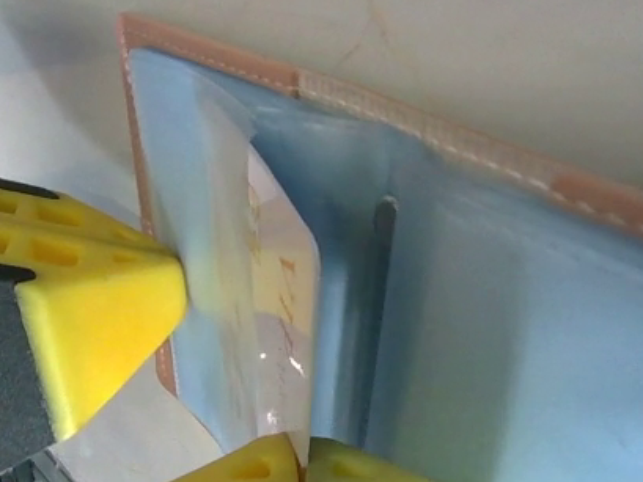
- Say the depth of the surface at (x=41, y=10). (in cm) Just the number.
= 15.9
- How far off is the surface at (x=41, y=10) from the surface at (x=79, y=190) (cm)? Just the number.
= 5.0
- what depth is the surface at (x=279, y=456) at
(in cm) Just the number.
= 8.2
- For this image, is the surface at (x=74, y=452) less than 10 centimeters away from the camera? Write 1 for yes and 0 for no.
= 0
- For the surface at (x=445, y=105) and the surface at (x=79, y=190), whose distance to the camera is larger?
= surface at (x=79, y=190)
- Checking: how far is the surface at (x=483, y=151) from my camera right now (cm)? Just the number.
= 8.4
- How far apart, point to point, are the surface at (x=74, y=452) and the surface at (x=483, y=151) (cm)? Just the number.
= 26.2
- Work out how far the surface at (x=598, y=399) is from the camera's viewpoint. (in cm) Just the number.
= 8.2
